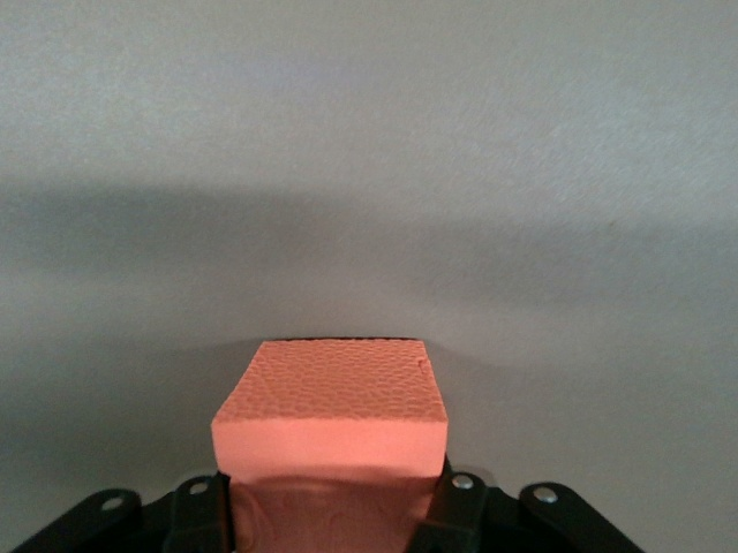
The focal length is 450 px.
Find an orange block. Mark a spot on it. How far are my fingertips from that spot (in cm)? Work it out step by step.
Where the fingertips would meet: at (342, 440), depth ≈ 16.4 cm
Orange block: at (331, 415), depth ≈ 11.7 cm
Ahead = object depth - fingertip depth = 11.7 - 16.4 = -4.7 cm
Right of the fingertips ≈ 0.0 cm
Down from the fingertips ≈ -2.4 cm
Straight-line distance = √(ahead² + right² + down²) = √((-4.7)² + 0.0² + (-2.4)²) = 5.3 cm
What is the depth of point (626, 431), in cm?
18.0
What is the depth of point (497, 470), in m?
0.18
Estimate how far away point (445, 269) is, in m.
0.17
